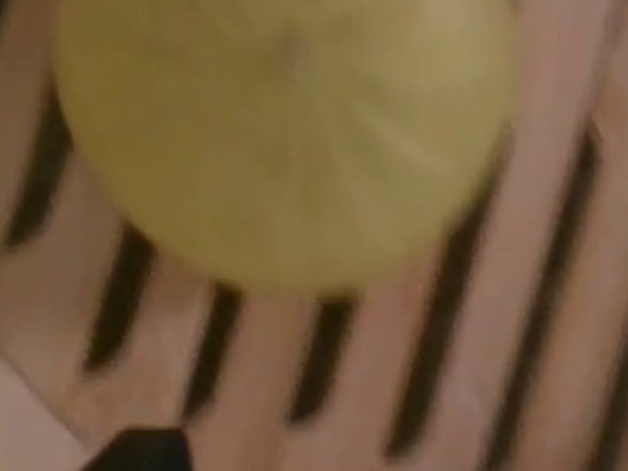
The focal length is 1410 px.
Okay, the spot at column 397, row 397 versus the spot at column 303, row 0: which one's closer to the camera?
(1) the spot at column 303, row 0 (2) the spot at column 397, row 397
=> (1)
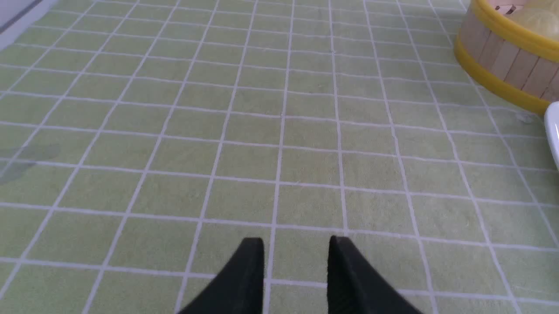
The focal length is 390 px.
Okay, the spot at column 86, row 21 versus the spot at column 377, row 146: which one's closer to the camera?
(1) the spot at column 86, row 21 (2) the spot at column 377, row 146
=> (2)
